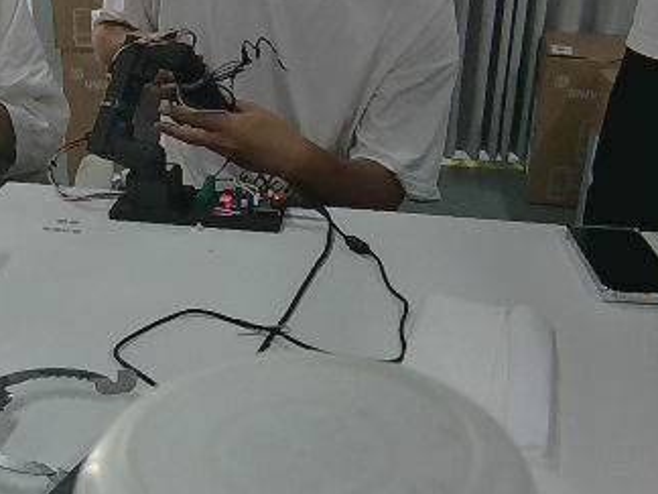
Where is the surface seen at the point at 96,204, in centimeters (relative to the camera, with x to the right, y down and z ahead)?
(-27.6, -5.0, 110.0)

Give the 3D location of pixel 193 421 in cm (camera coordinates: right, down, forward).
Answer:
(-1.8, 2.3, 12.6)

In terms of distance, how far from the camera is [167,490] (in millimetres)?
114

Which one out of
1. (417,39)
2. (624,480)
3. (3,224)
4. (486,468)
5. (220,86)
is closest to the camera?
(486,468)

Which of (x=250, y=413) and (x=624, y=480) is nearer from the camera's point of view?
(x=250, y=413)

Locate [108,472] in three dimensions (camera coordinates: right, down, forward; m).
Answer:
(-0.028, 0.028, 0.117)

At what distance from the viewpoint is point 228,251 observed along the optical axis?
1005 mm

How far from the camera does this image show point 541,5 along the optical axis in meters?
3.21

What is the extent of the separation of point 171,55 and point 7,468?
63.3 cm

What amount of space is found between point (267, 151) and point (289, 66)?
0.17 m

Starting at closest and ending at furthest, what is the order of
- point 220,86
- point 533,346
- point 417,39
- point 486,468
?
point 486,468, point 533,346, point 220,86, point 417,39

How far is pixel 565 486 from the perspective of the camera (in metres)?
0.69

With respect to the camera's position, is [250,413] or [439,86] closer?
[250,413]

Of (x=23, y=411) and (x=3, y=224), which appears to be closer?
(x=23, y=411)

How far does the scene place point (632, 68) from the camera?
4.251ft

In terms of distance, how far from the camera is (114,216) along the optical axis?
1069 mm

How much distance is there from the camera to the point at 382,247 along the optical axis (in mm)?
1037

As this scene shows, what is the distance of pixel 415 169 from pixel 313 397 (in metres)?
1.32

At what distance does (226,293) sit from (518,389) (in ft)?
0.96

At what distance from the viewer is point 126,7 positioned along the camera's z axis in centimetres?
143.8

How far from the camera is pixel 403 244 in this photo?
1.05 meters

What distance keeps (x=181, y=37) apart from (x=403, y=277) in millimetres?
483

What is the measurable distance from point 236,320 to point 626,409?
1.109 ft
